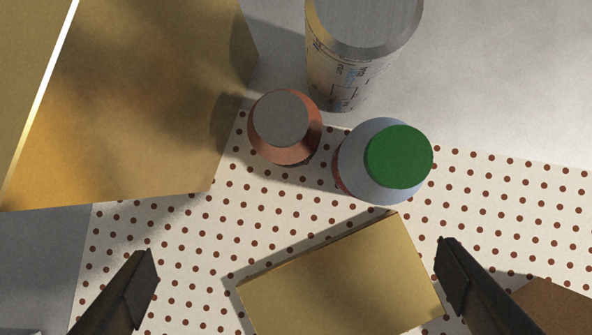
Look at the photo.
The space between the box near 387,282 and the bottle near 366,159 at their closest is 15 mm.
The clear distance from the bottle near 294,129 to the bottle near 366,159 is 13 mm.
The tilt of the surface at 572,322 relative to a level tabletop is 90°.
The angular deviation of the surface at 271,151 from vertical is 28°.
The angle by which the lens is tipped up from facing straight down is 3°.
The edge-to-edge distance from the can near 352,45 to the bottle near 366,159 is 20 mm.
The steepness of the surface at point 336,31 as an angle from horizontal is 0°.
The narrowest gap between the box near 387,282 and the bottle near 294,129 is 61 mm.
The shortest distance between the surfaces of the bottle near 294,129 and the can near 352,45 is 11 mm.
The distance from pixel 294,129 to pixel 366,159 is 45 mm.
